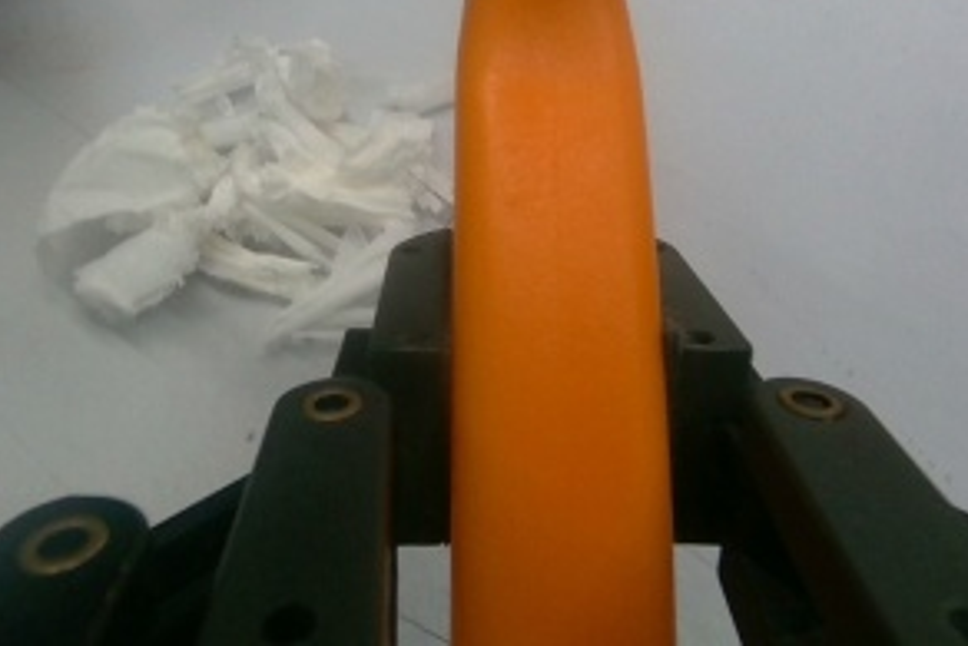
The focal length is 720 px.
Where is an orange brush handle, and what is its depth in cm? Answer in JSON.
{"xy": [565, 531], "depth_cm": 7.1}
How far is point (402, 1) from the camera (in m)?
0.322
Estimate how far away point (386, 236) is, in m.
0.233
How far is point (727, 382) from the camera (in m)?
0.078
